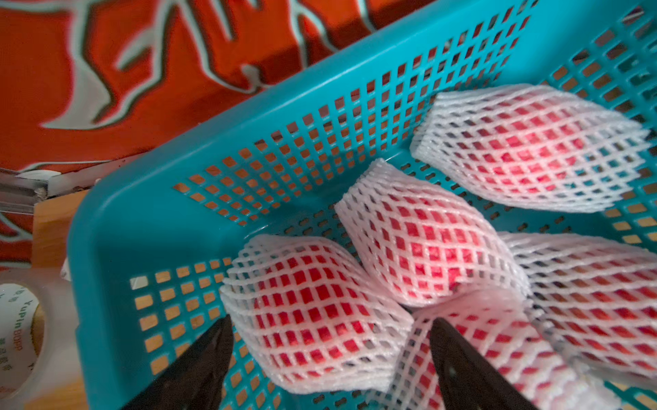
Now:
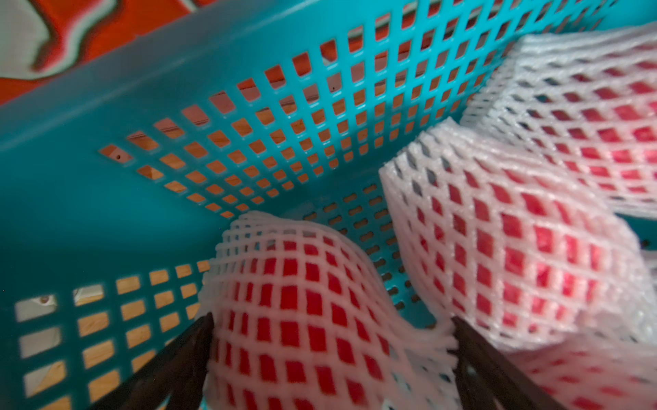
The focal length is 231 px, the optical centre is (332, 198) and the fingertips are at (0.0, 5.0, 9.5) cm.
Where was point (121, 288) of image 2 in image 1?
[179, 273]
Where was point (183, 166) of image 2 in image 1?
[218, 192]
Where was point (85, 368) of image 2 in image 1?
[167, 319]
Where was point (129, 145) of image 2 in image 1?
[189, 181]
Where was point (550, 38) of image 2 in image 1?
[453, 96]
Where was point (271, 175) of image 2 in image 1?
[274, 192]
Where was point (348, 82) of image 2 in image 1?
[322, 132]
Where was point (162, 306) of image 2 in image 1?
[204, 287]
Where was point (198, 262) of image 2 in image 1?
[224, 258]
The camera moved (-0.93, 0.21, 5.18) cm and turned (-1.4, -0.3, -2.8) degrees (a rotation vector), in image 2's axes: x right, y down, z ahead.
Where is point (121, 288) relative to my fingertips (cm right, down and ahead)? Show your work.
In image 1: (179, 273)
Lens distortion: small
Corrected for the turn = (179, 273) rotated by (1.4, 0.3, 2.8) degrees = (179, 259)
Disparity in x = 179 - 121 = 58 px
Pixels from centre = 179 - 332 = -153 px
Depth = (focal length × move right - pixels from centre × move ahead) / disparity = (231 × (-0.93) - (-153) × 5.18) / 58 = (-214.83 - (-792.54)) / 58 = 577.71 / 58 = 10.0 cm
Right of the camera ≈ -9.2 cm
Down from the camera ≈ 3.7 cm
From the fingertips = (right, down, depth) - fingertips = (-9.2, 3.7, 10.0) - (0.0, 5.0, 9.5) = (-9.2, -1.3, 0.5) cm
Between the fingers? no
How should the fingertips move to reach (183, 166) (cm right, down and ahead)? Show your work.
In image 1: (218, 192)
Lens distortion: small
Corrected for the turn = (218, 192) rotated by (1.4, 0.3, 2.8) degrees = (220, 181)
Disparity in x = 220 - 183 = 37 px
Pixels from centre = 220 - 332 = -112 px
Depth = (focal length × move right - pixels from centre × move ahead) / disparity = (231 × (-0.93) - (-112) × 5.18) / 37 = (-214.83 - (-580.16)) / 37 = 365.33 / 37 = 9.9 cm
Right of the camera = (x - centre x) × depth / focal length = (183 - 332) × 9.9 / 231 = -6.4 cm
Down from the camera = (y - centre y) × depth / focal length = (166 - 198) × 9.9 / 231 = -1.4 cm
From the fingertips = (right, down, depth) - fingertips = (-6.4, -1.4, 9.9) - (0.0, 5.0, 9.5) = (-6.4, -6.4, 0.4) cm
Between the fingers? no
